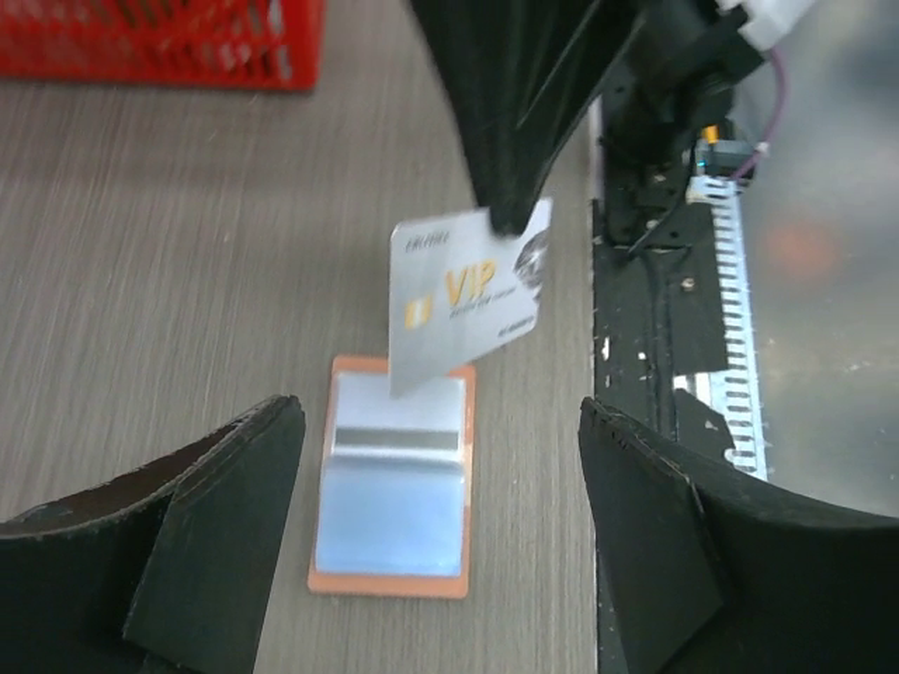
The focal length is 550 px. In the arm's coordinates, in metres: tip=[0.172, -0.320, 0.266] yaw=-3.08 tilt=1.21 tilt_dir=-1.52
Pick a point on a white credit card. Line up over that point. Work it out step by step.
White credit card: at (467, 287)
Where the gripper would land: (429, 480)
Gap right in the picture ≈ 0.010 m
Gap up in the picture ≈ 0.045 m
Picture right, in the arm's axes = (cos(yaw), sin(yaw)) = (cos(-3.08), sin(-3.08)) = (-0.998, -0.062)
Picture up, in the arm's axes = (-sin(yaw), cos(yaw)) = (0.062, -0.998)
Move = gap right × picture right + gap up × picture up = 0.010 × (-0.998, -0.062) + 0.045 × (0.062, -0.998) = (-0.007, -0.046) m
Target = tip + move = (0.172, -0.320) + (-0.007, -0.046) = (0.165, -0.366) m
Distance to move = √((-0.007)² + (-0.046)²) = 0.047 m
Lined up already (within 0.02 m)? 0.047 ≥ 0.02, so no
